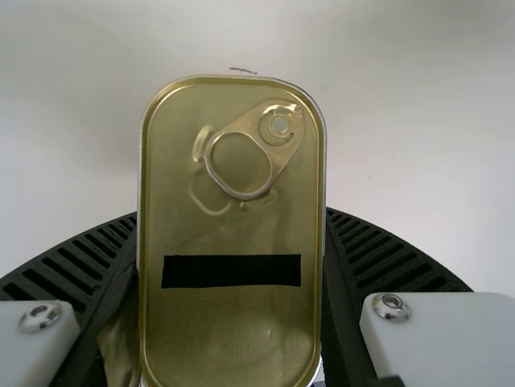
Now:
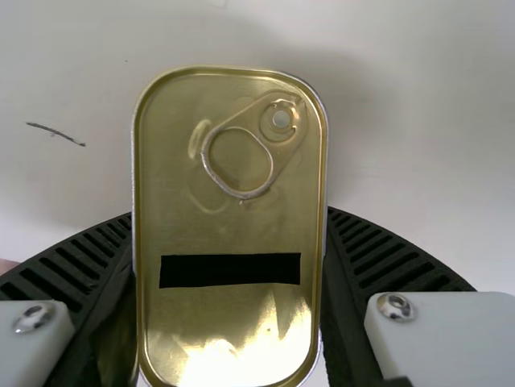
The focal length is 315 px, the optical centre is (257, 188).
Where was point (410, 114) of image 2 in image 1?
[397, 31]
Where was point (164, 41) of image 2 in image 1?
[283, 24]
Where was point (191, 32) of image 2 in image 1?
[292, 17]
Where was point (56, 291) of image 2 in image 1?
on the gripper
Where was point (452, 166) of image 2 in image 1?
[425, 51]
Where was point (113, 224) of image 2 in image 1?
on the gripper
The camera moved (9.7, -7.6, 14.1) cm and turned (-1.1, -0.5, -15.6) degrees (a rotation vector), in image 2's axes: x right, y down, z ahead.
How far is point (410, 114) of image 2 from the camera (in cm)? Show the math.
Same point in image 1: (397, 31)
Lens distortion: small
With the camera's turn undone = (397, 31) rotated by (1.1, 0.5, 15.6) degrees = (440, 67)
Disparity in y = 67 - 114 = -47 px
Pixels from centre = 67 - 188 = -121 px
Depth = (focal length * move down - pixels from centre * move ahead) / disparity = (315 * (-7.6) - (-121) * 14.1) / (-47) = (-2394 - (-1706.1)) / (-47) = -687.9 / (-47) = 14.6 cm
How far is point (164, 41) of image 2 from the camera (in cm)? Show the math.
Same point in image 1: (283, 24)
Lens distortion: small
With the camera's turn undone = (283, 24) rotated by (1.1, 0.5, 15.6) degrees = (330, 30)
Disparity in x = 330 - 164 = 166 px
Pixels from centre = 330 - 257 = 73 px
Depth = (focal length * move right - pixels from centre * move ahead) / disparity = (315 * 9.7 - 73 * 14.1) / 166 = (3055.5 - 1029.3) / 166 = 2026.2 / 166 = 12.2 cm
